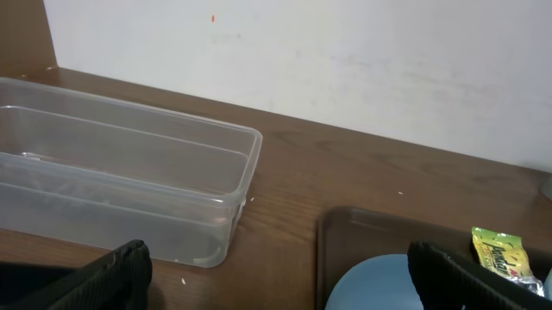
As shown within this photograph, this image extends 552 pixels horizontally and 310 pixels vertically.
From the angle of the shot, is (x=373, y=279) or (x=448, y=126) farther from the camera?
(x=448, y=126)

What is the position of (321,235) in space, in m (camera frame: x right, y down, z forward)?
(0.051, 0.095, 0.333)

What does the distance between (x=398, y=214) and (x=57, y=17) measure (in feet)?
2.422

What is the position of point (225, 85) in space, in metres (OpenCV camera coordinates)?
(-0.112, -0.150, 0.597)

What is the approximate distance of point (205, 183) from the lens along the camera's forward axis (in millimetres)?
368

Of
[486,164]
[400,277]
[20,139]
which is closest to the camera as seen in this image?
[400,277]

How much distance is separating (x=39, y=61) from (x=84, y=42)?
0.317 ft

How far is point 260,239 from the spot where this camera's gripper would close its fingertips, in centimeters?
22.8

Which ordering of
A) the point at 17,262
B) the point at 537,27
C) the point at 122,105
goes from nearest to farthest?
1. the point at 17,262
2. the point at 122,105
3. the point at 537,27

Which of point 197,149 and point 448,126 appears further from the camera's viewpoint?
point 448,126

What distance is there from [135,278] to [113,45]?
63.3 cm

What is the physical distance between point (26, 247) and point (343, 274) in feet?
1.010

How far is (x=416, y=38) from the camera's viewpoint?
0.516m

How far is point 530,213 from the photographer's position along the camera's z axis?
18.16 inches

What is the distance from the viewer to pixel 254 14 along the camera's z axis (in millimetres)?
525

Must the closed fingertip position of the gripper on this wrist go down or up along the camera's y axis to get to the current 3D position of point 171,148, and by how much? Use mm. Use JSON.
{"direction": "up", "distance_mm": 43}

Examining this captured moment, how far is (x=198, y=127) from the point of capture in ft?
1.083

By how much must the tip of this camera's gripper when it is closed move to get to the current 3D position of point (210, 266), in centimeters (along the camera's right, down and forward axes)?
(-6.5, 7.5, 17.9)

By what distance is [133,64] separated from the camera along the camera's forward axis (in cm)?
59.5

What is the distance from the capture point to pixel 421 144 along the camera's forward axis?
617mm

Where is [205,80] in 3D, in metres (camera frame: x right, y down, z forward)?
(-0.154, -0.161, 0.596)

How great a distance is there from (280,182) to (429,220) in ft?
0.725

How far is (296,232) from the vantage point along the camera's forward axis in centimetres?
33.4

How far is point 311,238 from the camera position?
331 millimetres

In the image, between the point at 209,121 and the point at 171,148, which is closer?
the point at 209,121

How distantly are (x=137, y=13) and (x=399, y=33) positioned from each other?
1.655 feet

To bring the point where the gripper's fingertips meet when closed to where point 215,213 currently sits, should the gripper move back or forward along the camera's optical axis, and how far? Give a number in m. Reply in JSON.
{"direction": "forward", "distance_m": 0.132}
